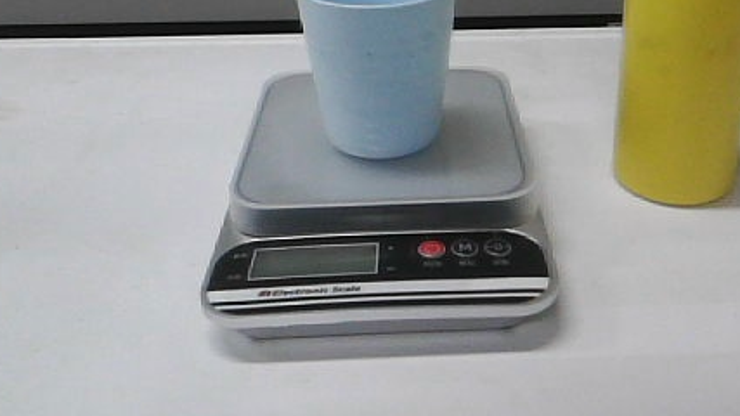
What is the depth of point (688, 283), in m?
0.38
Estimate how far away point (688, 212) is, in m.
0.43
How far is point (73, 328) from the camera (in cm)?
35.6
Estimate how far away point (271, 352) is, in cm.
34.3
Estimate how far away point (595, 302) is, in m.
0.37
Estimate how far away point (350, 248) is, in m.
0.37
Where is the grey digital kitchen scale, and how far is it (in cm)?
(321, 240), 37.7 cm
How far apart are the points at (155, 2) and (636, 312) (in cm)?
46.3
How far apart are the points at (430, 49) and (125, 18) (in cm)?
38.1
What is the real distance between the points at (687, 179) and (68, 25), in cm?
49.9
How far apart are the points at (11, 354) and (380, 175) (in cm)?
17.0
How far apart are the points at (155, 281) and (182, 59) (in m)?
0.27
